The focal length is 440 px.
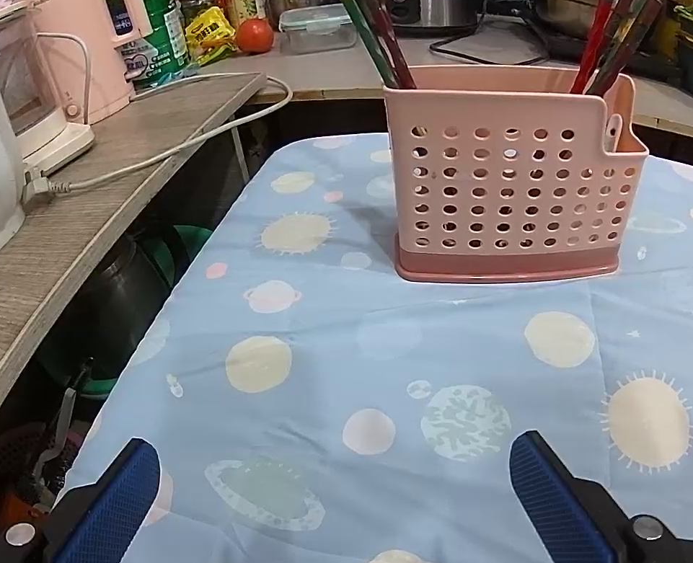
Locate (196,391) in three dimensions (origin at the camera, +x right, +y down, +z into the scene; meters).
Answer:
(-0.099, 0.072, 0.275)

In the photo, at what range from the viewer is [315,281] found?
0.34m

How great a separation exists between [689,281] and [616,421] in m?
0.17

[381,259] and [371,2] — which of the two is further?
[381,259]

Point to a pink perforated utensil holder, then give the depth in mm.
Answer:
[510,194], 276 mm

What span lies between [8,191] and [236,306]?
24.4 centimetres

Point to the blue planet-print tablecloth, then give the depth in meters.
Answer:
[403,359], 0.278 meters

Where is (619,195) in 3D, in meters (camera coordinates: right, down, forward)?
(0.196, -0.064, 0.272)

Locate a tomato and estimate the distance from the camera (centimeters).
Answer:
[255, 36], 75.6 centimeters

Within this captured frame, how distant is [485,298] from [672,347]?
0.15 meters

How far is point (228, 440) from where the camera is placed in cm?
24.7

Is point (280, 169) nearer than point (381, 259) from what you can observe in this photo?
No

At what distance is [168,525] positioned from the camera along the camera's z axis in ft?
0.68

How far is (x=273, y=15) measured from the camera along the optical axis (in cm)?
91.0

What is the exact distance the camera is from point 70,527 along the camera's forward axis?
2.50 inches

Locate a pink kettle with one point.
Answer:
(96,46)

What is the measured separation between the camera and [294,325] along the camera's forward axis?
310 millimetres

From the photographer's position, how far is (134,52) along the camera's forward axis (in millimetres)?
629

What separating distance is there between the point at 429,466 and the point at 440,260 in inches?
5.99

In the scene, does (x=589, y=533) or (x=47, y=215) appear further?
(x=47, y=215)

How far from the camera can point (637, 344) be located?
25.8 centimetres
